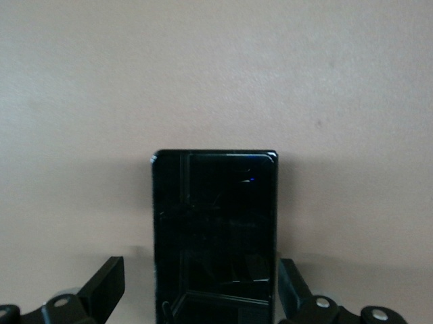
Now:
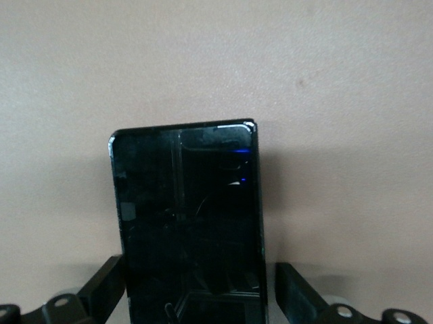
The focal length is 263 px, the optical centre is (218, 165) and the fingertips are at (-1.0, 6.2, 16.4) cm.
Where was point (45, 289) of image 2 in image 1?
[60, 276]
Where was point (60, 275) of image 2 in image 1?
[75, 263]
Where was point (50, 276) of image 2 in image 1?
[65, 264]
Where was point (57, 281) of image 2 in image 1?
[71, 269]
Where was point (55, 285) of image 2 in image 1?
[68, 272]
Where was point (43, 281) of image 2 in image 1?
[59, 268]
